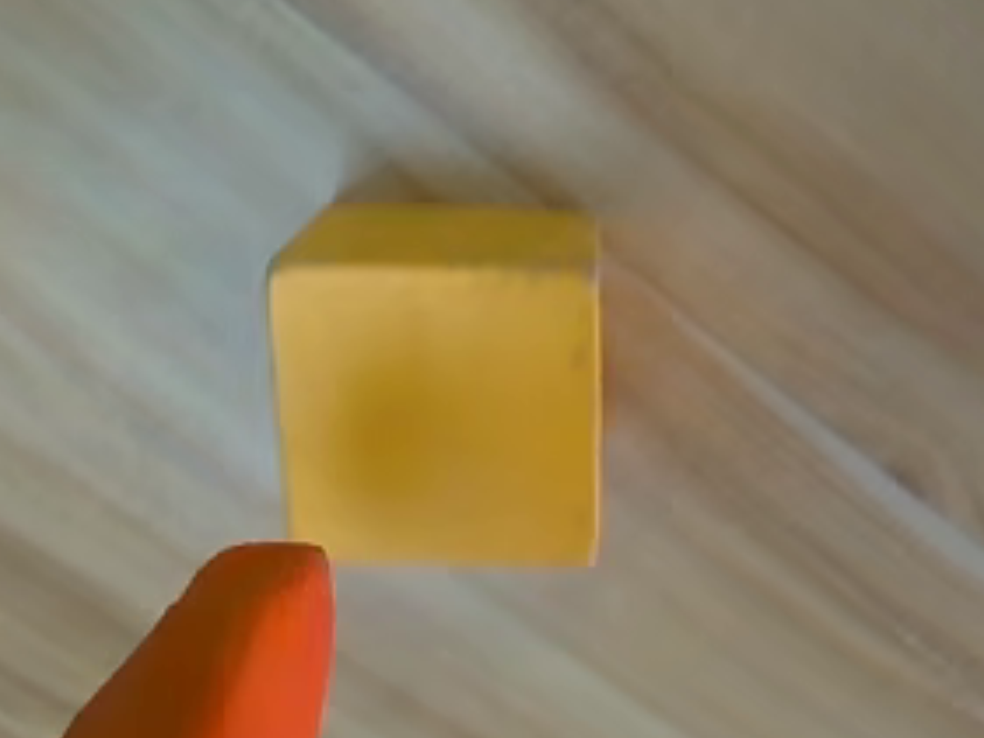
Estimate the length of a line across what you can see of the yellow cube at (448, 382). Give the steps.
Actual span: about 3.9 cm
Edges: (274, 382), (600, 382)
Span in the image = 600 - 274 = 326 px
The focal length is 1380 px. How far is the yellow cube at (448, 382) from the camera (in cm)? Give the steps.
Distance = focal length * actual span / span in the image = 1380 * 3.9 / 326 = 16.5 cm
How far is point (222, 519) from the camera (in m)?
0.213
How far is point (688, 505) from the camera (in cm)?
21.6
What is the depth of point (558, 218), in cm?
19.2
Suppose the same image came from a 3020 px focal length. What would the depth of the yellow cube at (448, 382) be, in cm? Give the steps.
Distance = focal length * actual span / span in the image = 3020 * 3.9 / 326 = 36.1 cm
